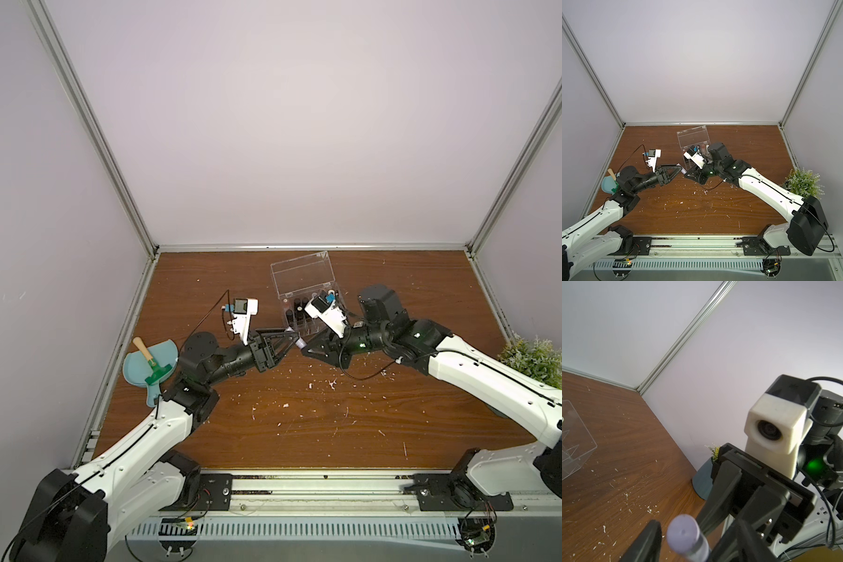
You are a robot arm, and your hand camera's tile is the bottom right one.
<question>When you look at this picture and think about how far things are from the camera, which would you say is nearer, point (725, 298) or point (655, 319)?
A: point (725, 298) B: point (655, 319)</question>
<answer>B</answer>
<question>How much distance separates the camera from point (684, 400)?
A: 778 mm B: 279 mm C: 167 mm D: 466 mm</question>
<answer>A</answer>
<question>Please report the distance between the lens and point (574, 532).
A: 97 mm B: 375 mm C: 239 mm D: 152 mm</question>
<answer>C</answer>
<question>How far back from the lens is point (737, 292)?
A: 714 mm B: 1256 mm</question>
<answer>A</answer>
